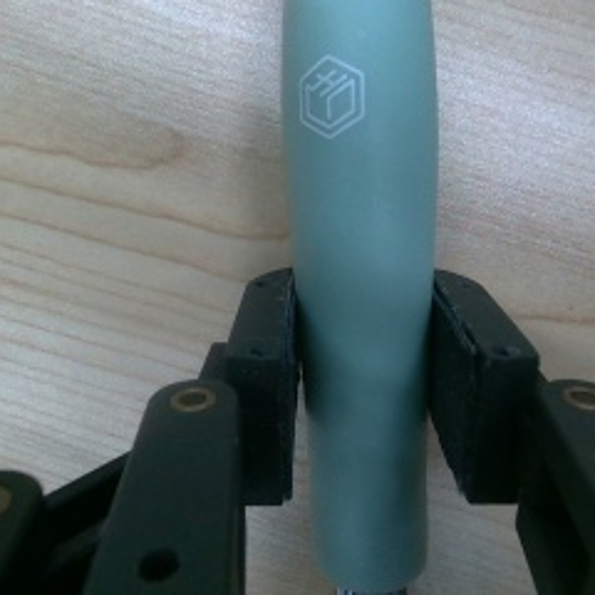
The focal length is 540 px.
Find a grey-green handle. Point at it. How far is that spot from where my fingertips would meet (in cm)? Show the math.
Where the fingertips would meet: pixel (371, 328), depth ≈ 11.2 cm
Grey-green handle: pixel (358, 50), depth ≈ 6.9 cm
Ahead = object depth − fingertip depth = 6.9 − 11.2 = -4.3 cm
Right of the fingertips ≈ -0.5 cm
Down from the fingertips ≈ -3.8 cm
Straight-line distance = √(ahead² + right² + down²) = √((-4.3)² + (-0.5)² + (-3.8)²) = 5.8 cm
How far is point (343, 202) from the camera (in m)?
0.074
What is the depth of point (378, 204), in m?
0.074
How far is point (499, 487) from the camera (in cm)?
7.7
